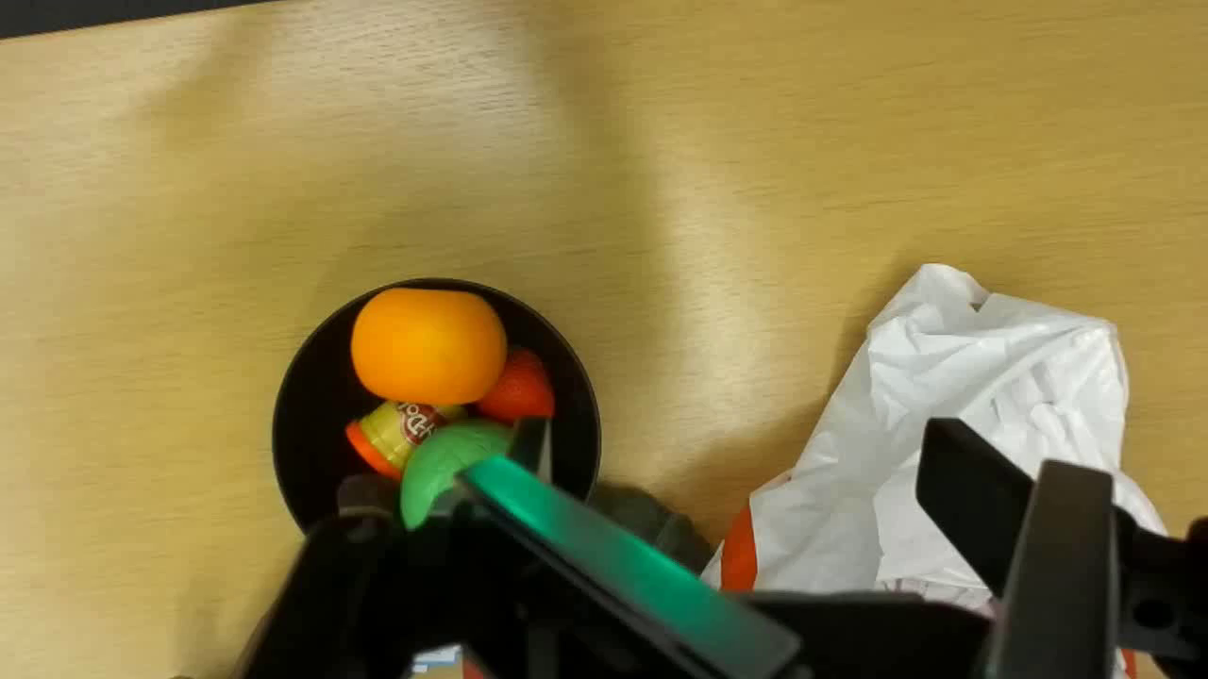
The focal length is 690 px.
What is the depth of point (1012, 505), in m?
0.128
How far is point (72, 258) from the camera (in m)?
0.420
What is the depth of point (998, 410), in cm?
39.4
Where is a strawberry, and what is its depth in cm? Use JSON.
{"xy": [519, 387], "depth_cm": 39.1}
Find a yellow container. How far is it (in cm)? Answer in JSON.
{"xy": [400, 428], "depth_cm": 38.3}
